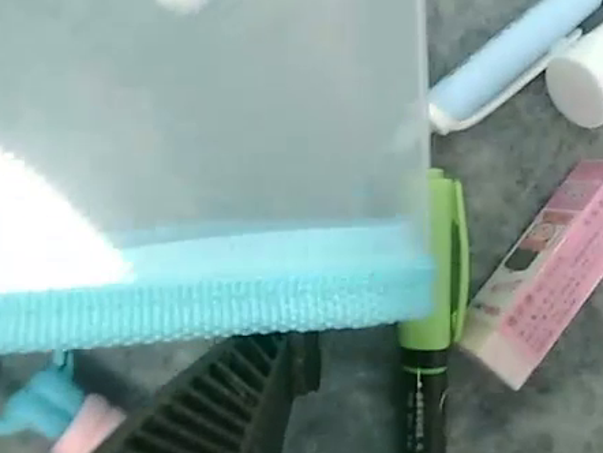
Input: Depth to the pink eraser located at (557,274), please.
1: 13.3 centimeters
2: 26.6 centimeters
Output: 1
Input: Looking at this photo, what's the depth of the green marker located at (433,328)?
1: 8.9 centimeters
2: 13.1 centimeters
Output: 2
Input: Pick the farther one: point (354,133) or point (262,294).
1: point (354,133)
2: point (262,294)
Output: 1
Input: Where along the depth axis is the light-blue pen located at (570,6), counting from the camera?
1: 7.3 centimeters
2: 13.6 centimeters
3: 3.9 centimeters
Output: 2
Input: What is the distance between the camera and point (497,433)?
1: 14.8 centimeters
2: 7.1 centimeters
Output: 1
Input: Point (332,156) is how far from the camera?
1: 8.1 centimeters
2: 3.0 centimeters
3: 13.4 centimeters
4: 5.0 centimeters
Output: 3
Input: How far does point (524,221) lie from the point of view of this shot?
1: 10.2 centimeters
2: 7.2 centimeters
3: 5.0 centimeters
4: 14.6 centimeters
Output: 4
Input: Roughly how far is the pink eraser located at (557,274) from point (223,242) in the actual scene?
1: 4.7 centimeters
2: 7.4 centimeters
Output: 2
